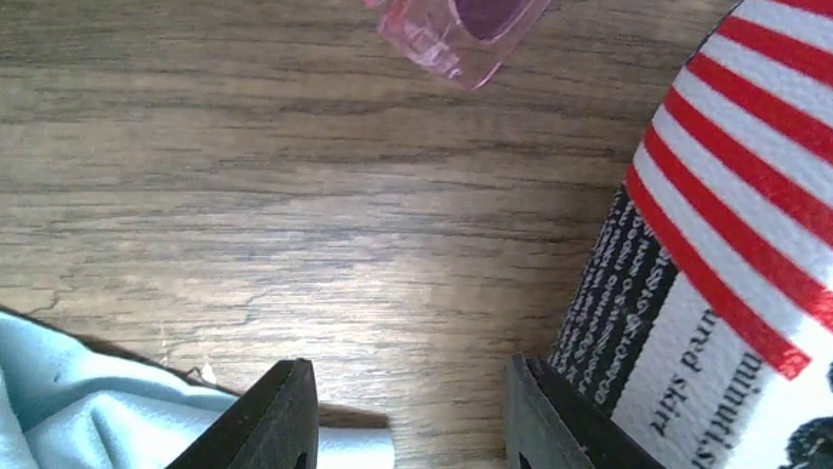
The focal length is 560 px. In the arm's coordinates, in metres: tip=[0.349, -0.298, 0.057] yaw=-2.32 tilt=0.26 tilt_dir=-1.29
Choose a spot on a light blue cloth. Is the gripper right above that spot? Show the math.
Light blue cloth: pixel (57, 426)
Spot straight below the gripper: (385, 285)
Error right in the image ≈ -0.077 m
Error up in the image ≈ -0.027 m
Image right, in the arm's axes = (cos(yaw), sin(yaw)) = (cos(-2.32), sin(-2.32)) = (-0.681, -0.732)
Image up, in the arm's axes = (-sin(yaw), cos(yaw)) = (0.732, -0.681)
Move = error right × image right + error up × image up = -0.077 × (-0.681, -0.732) + (-0.027) × (0.732, -0.681) = (0.033, 0.075) m
Goal = tip + move = (0.349, -0.298) + (0.033, 0.075) = (0.382, -0.223) m
Distance to move = √(0.033² + 0.075²) = 0.082 m
Lined up (within 0.02 m)? 0.082 ≥ 0.02, so no
